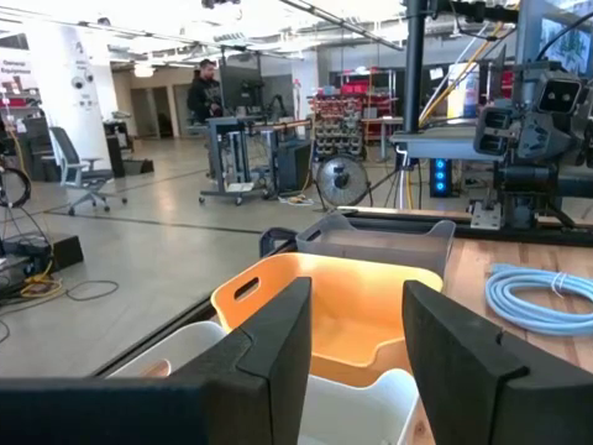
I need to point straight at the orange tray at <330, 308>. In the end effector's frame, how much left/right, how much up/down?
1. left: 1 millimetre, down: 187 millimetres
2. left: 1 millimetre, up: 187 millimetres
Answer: 1.
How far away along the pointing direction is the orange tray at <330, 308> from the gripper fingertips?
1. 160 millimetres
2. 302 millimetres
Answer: 2.
